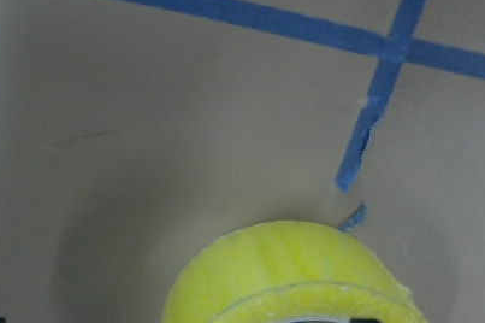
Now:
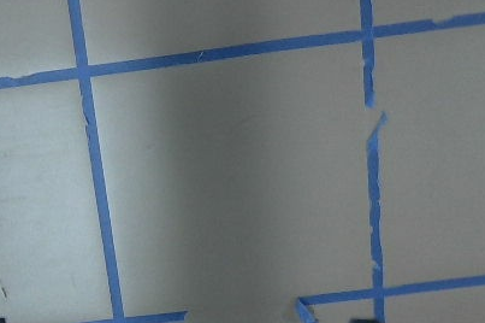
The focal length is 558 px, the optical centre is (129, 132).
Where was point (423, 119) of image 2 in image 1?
[427, 242]
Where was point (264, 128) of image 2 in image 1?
[138, 159]
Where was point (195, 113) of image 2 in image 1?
[15, 86]
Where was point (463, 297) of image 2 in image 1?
out of view
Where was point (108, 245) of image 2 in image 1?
out of view
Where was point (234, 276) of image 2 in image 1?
out of view
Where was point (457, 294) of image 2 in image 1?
out of view
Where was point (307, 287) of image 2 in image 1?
out of view
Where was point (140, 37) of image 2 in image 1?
out of view
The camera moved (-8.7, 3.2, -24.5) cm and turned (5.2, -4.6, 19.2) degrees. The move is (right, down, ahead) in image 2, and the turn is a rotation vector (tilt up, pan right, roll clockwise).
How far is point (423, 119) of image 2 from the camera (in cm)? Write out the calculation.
Match in image 1: (427, 242)
Lens distortion: small
Corrected for the turn = (427, 242) rotated by (-5.2, 4.6, -19.2) degrees = (522, 182)
Disparity in x = 522 - 423 = 99 px
Pixels from centre = 522 - 129 = 393 px
Depth = (focal length * move right - pixels from centre * move ahead) / disparity = (558 * (-8.7) - 393 * (-24.5)) / 99 = (-4854.6 - (-9628.5)) / 99 = 4773.9 / 99 = 48.2 cm
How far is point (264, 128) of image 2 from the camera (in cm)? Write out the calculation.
Match in image 1: (138, 159)
Lens distortion: small
Corrected for the turn = (138, 159) rotated by (-5.2, 4.6, -19.2) degrees = (199, 197)
Disparity in y = 197 - 128 = 69 px
Pixels from centre = 197 - 132 = 65 px
Depth = (focal length * move down - pixels from centre * move ahead) / disparity = (558 * 3.2 - 65 * (-24.5)) / 69 = (1785.6 - (-1592.5)) / 69 = 3378.1 / 69 = 49.0 cm
